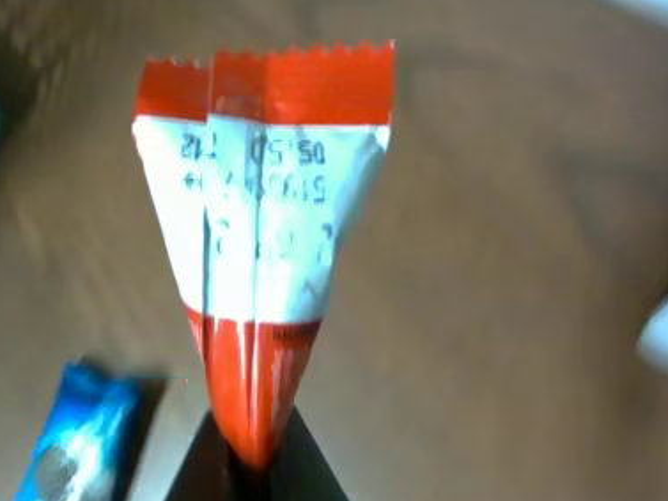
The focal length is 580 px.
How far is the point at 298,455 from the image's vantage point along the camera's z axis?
7.5 cm

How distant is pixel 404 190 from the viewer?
1.117 ft

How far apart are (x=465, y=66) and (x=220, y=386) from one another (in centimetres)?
32.4

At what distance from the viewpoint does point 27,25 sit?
439mm

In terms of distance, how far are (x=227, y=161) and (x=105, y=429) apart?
0.290 meters

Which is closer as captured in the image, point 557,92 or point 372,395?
point 372,395

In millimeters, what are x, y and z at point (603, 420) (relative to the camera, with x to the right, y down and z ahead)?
(123, 79, 290)

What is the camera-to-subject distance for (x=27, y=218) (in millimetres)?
380

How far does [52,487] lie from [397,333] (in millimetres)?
217

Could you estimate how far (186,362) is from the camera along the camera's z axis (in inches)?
12.97

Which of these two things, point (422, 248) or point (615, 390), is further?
point (422, 248)

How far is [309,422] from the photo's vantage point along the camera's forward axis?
309mm

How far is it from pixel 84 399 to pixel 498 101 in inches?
11.77

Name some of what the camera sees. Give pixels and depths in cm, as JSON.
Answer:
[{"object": "packet", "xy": [266, 227], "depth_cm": 7.5}]

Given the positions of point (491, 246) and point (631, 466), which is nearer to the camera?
point (631, 466)

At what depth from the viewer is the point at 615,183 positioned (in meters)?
0.323

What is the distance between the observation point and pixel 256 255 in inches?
2.94

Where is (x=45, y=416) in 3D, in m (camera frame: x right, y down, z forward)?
(-0.178, 0.103, 0.332)
